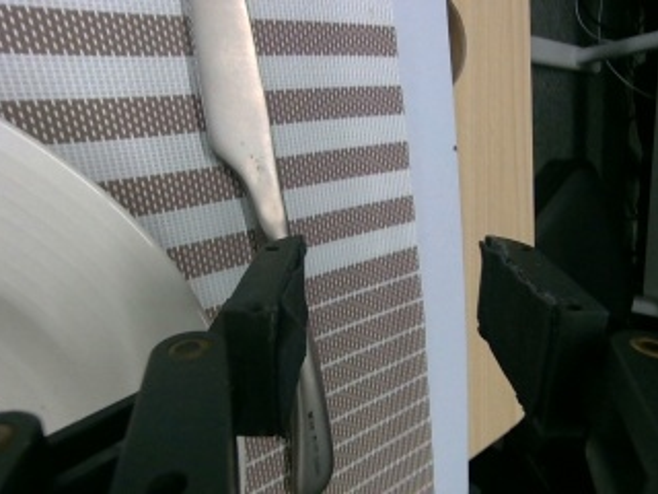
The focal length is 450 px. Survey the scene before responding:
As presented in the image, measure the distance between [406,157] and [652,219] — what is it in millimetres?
1260

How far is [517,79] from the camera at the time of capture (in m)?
0.26

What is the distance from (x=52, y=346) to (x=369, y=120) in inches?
5.02

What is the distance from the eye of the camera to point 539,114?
3.854ft

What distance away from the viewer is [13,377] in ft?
0.36

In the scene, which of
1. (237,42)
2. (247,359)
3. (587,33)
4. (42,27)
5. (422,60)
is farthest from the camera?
(587,33)

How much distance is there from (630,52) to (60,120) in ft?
4.67

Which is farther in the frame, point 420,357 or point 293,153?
point 420,357

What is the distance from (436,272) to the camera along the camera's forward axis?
0.20 meters

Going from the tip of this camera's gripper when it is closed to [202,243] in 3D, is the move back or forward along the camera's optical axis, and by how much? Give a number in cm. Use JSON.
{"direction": "forward", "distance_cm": 3.4}

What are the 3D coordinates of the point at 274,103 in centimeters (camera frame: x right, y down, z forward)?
(-1.8, -4.9, 15.4)

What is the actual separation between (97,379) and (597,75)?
1.58 meters

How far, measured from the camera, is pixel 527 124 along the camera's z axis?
0.876 ft

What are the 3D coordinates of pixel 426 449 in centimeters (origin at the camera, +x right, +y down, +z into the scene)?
(4.8, 10.0, 21.8)

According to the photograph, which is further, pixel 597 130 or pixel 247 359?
pixel 597 130

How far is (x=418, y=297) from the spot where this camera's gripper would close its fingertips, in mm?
94

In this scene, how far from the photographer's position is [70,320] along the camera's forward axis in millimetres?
105

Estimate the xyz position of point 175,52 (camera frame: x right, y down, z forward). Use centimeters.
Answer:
(-4.5, -5.8, 13.5)

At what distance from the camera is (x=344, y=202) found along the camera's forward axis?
0.17 meters

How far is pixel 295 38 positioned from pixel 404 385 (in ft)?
0.49

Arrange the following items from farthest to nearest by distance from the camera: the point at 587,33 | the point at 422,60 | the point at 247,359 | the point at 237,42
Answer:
1. the point at 587,33
2. the point at 422,60
3. the point at 237,42
4. the point at 247,359

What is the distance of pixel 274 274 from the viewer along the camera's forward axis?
3.15 inches

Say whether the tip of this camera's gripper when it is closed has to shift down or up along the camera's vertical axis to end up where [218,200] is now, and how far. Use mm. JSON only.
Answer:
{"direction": "up", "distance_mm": 21}

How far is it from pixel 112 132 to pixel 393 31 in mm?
113

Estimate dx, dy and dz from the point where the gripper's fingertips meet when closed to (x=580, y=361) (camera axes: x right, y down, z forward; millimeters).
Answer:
(26, 13, -40)

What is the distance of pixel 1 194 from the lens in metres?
0.09

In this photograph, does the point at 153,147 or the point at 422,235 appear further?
the point at 422,235
